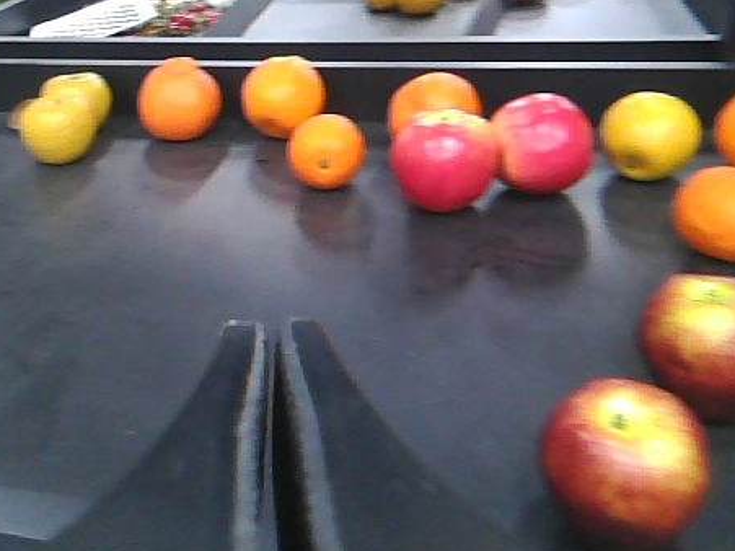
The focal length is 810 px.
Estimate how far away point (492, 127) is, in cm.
68.2
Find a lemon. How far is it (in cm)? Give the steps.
Position in the image: (651, 131)
Endpoints: (651, 92), (651, 180)
Span in the image = 180 - 92 = 88 px
Actual span ≈ 8.3 cm
Distance = focal length * actual span / span in the image = 810 * 8.3 / 88 = 76.4 cm
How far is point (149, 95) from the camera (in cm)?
88.4
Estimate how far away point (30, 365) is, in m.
0.545
